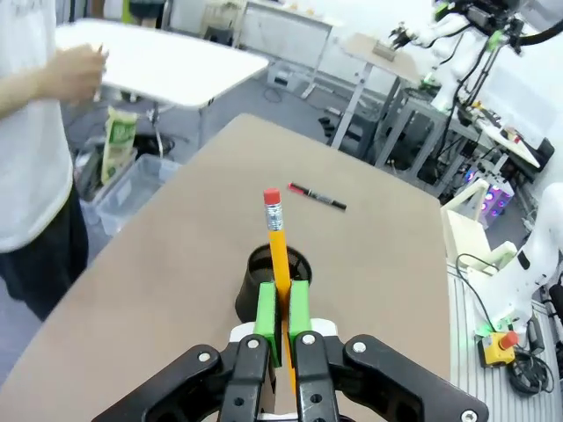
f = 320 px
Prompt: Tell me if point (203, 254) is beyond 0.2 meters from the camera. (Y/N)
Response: Y.

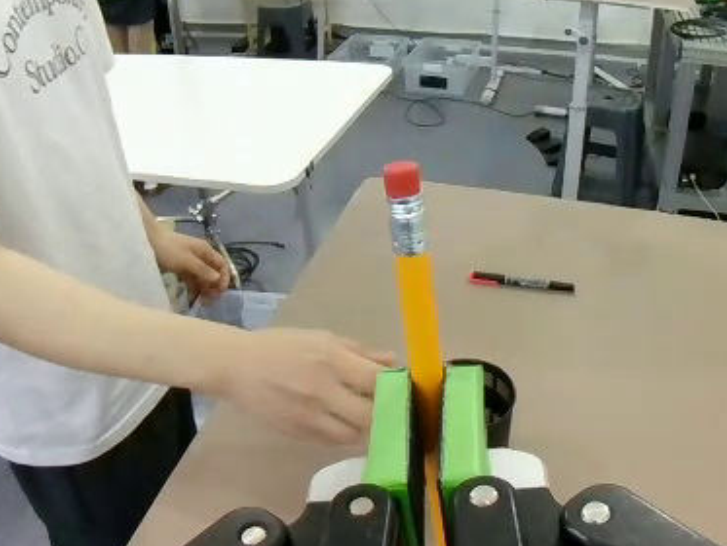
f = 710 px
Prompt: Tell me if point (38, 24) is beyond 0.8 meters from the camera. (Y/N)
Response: N.

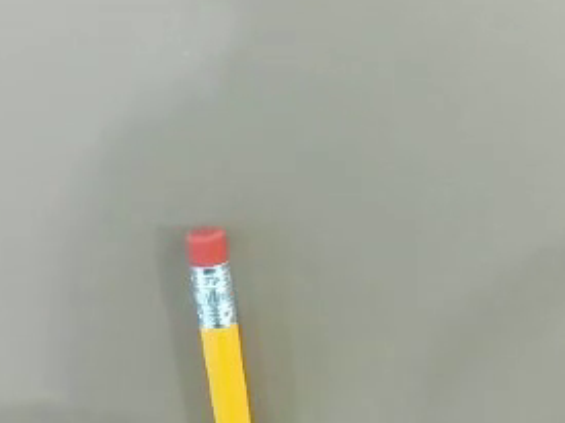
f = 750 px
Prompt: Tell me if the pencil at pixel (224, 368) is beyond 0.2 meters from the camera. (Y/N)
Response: N.

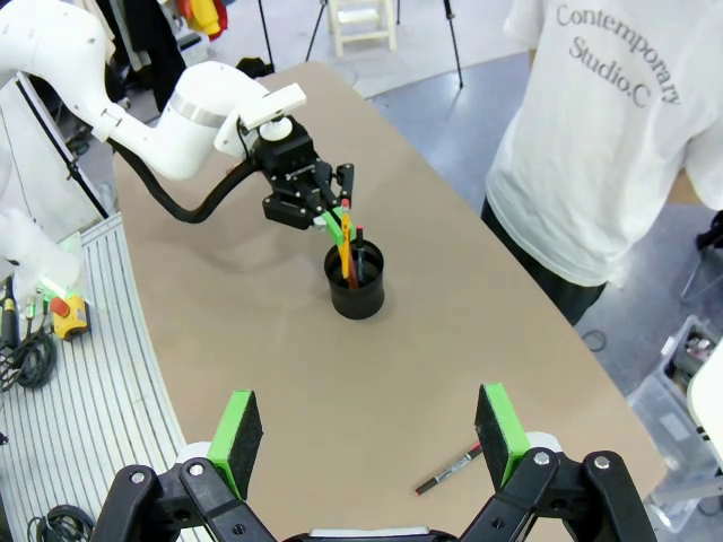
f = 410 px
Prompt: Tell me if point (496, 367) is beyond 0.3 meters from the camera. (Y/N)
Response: Y.

